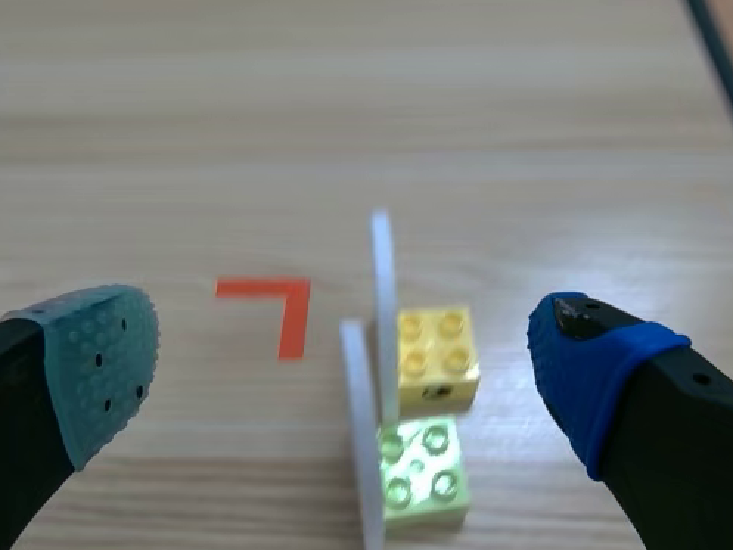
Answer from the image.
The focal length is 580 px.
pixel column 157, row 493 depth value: 0.214 metres
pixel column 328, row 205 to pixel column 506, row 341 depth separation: 0.045 metres
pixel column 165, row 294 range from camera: 0.261 metres
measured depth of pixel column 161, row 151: 0.310 metres
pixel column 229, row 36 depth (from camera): 0.359 metres
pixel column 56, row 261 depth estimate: 0.276 metres
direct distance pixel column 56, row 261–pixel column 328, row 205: 0.129 metres
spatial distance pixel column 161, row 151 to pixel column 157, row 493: 0.177 metres
